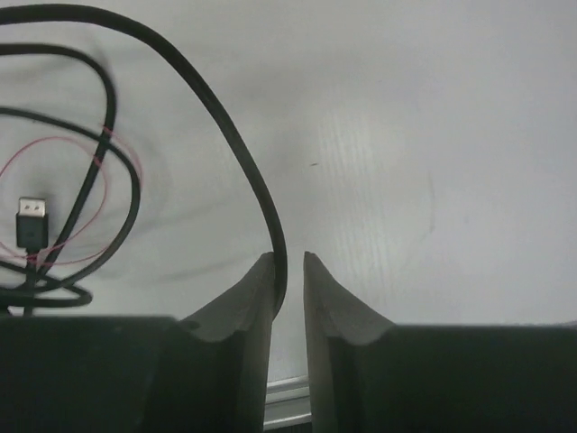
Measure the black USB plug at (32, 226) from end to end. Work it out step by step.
Actual size ≈ 4.2 cm
Edge pixels: (32, 198), (32, 251)
Size in the image = 251 - 198 = 53 px
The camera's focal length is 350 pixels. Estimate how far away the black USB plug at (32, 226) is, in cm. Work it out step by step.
Distance = focal length × actual size / size in the image = 350 × 4.2 / 53 = 27.7 cm
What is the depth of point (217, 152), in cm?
26.9
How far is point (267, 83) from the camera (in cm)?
25.7
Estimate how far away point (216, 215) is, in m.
0.281
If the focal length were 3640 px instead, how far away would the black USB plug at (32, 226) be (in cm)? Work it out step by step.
Distance = focal length × actual size / size in the image = 3640 × 4.2 / 53 = 288.5 cm
